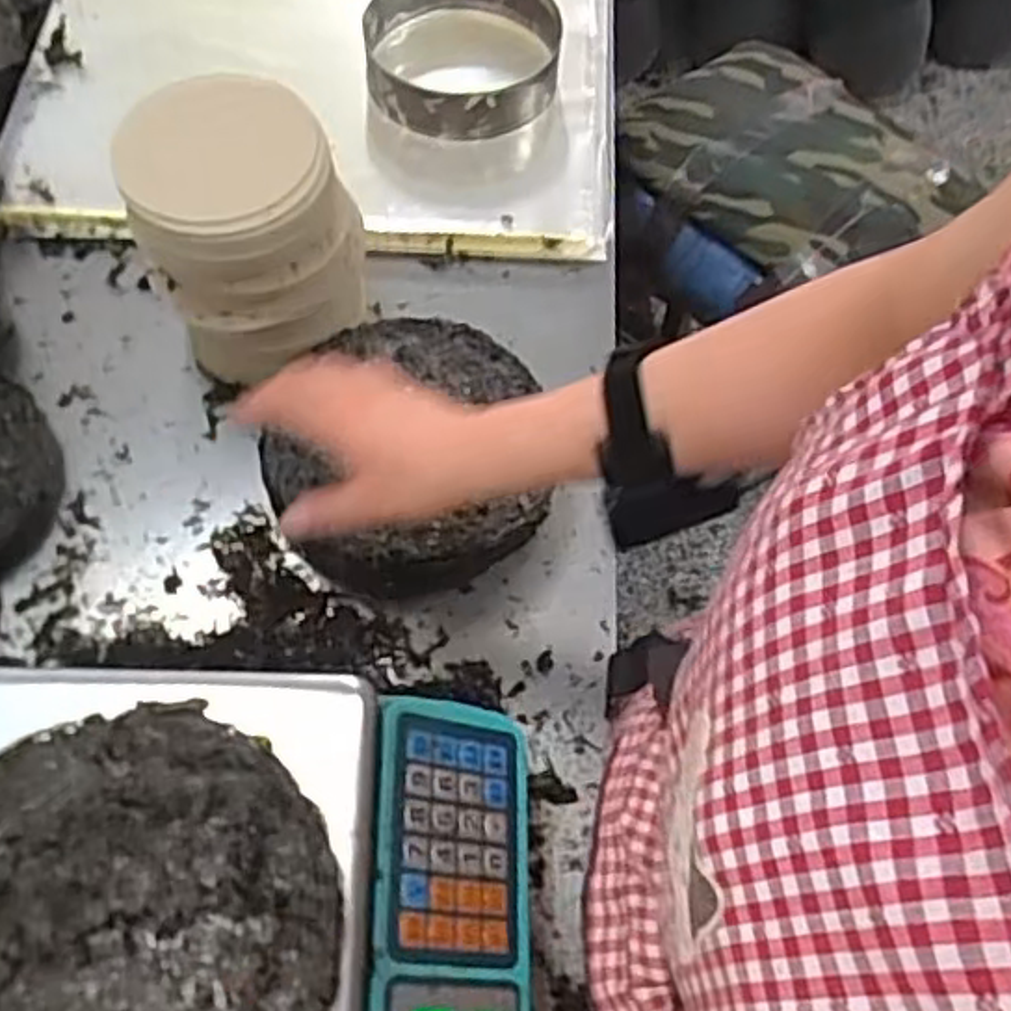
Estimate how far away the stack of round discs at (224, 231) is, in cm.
76.2
